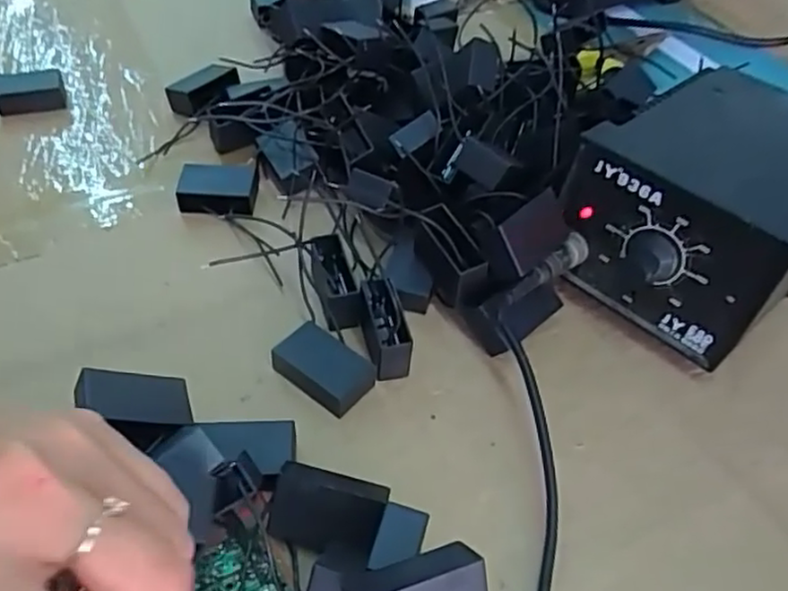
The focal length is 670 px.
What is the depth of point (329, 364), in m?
0.338
